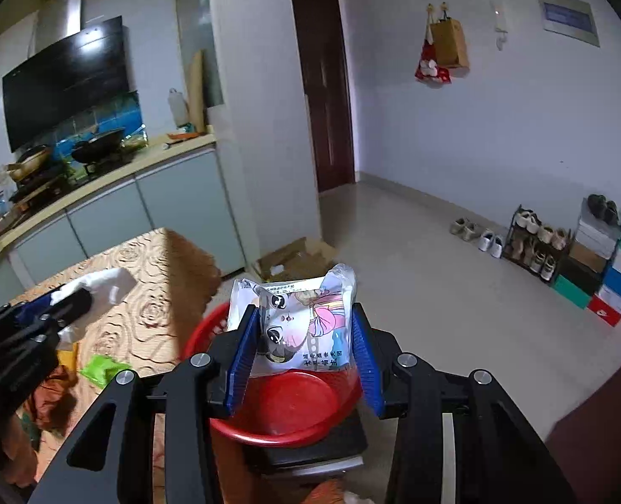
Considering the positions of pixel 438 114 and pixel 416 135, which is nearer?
pixel 438 114

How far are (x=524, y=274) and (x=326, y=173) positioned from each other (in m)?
1.764

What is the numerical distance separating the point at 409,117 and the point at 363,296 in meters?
1.384

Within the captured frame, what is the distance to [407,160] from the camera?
1.887 m

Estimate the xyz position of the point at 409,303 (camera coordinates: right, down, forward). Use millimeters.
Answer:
(464, 243, 1139)

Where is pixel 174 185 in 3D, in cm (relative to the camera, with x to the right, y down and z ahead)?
(-59.0, -28.6, 99.2)

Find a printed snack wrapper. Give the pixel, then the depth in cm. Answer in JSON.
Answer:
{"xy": [296, 315], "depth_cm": 11.0}

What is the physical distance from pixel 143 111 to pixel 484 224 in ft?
7.595

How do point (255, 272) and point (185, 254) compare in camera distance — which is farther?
point (255, 272)

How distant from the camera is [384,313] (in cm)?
111.2

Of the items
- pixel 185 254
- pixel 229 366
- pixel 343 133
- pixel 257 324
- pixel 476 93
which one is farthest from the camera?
pixel 343 133

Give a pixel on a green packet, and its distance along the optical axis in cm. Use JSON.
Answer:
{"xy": [104, 369], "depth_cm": 20.4}

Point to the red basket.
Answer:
[281, 401]

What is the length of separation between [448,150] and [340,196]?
978 millimetres

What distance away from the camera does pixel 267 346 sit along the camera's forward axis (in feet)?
0.352

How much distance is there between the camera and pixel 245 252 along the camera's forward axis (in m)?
1.319

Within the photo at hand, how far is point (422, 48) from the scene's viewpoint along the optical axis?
4.041 ft

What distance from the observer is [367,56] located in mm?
1622

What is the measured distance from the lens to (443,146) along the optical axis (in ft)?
5.090

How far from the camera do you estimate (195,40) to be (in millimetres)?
808
